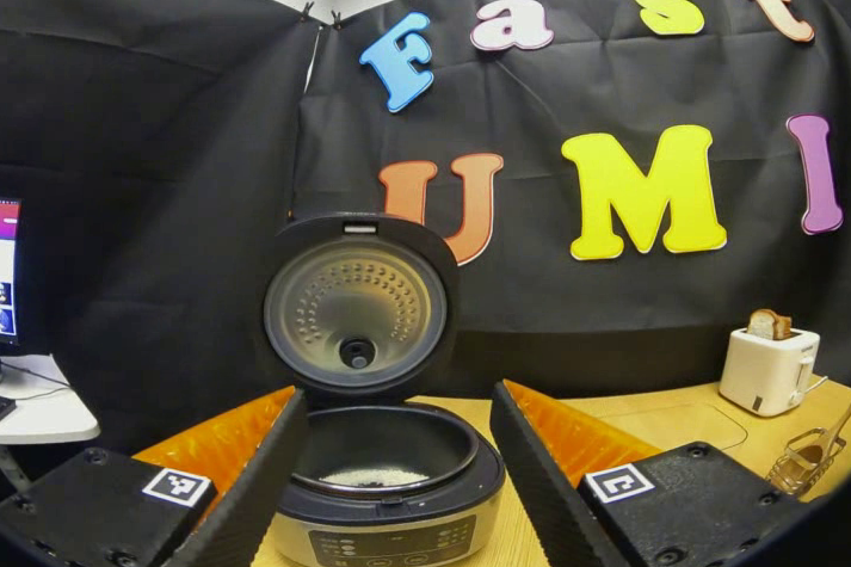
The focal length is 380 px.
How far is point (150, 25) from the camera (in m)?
0.66
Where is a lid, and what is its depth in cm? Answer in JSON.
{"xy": [357, 308], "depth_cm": 36.9}
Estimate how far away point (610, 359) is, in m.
0.63
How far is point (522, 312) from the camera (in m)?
0.71
